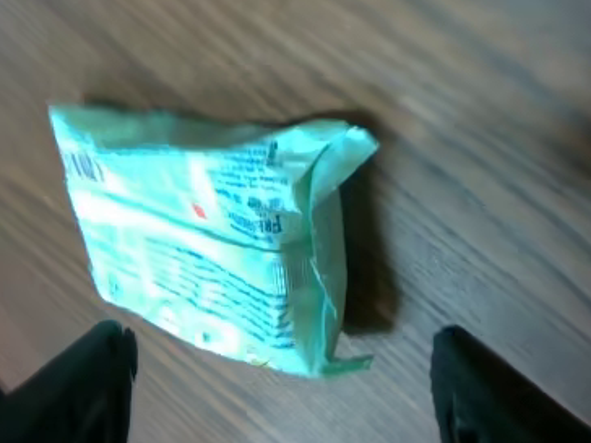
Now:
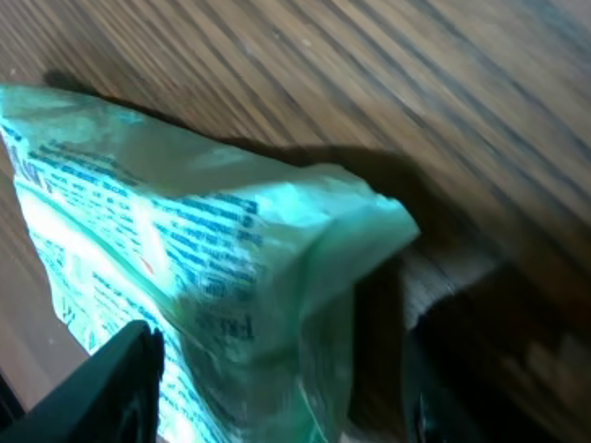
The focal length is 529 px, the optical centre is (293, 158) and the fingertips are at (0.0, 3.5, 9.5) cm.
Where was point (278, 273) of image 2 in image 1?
[295, 183]
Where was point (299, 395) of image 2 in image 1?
[313, 273]
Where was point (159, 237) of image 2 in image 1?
[210, 180]
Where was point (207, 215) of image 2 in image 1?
[244, 154]
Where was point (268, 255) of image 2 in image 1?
[288, 172]
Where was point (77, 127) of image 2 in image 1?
[128, 127]
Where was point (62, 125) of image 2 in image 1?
[116, 127]
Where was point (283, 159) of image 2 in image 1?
[284, 125]
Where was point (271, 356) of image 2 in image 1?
[294, 241]
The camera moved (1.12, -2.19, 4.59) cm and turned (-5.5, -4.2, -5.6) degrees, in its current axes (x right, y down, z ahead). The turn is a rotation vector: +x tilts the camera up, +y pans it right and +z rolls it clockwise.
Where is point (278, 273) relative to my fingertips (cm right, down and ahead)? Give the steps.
In image 1: (295, 183)
Lens distortion: small
Corrected for the turn = (295, 183) rotated by (5.5, 4.2, 5.6) degrees = (334, 134)
Shift in y = 134 - 273 = -139 px
Pixels from centre = 134 - 158 = -24 px
Depth = (focal length * move down - pixels from centre * move ahead) / shift = (529 * (-2.19) - (-24) * 4.59) / (-139) = (-1158.51 - (-110.16)) / (-139) = -1048.35 / (-139) = 7.5 cm
Right of the camera = (x - centre x) * depth / focal length = (278 - 293) * 7.5 / 529 = -0.2 cm
Down from the camera = (y - centre y) * depth / focal length = (273 - 158) * 7.5 / 529 = 1.6 cm
From the fingertips = (right, down, depth) - fingertips = (-0.2, 1.6, 7.5) - (0.0, 3.5, 9.5) = (-0.2, -1.9, -2.0) cm
If I closed now, would that point be between the fingertips? no
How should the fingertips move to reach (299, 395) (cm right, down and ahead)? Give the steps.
In image 1: (313, 273)
Lens distortion: small
Corrected for the turn = (313, 273) rotated by (5.5, 4.2, 5.6) degrees = (343, 224)
Shift in y = 224 - 395 = -171 px
Pixels from centre = 224 - 158 = 66 px
Depth = (focal length * move down - pixels from centre * move ahead) / shift = (529 * (-2.19) - 66 * 4.59) / (-171) = (-1158.51 - 302.94) / (-171) = -1461.45 / (-171) = 8.5 cm
Right of the camera = (x - centre x) * depth / focal length = (299 - 293) * 8.5 / 529 = 0.1 cm
Down from the camera = (y - centre y) * depth / focal length = (395 - 158) * 8.5 / 529 = 3.8 cm
From the fingertips = (right, down, depth) - fingertips = (0.1, 3.8, 8.5) - (0.0, 3.5, 9.5) = (0.1, 0.3, -1.0) cm
If I closed now, would that point be between the fingertips? yes
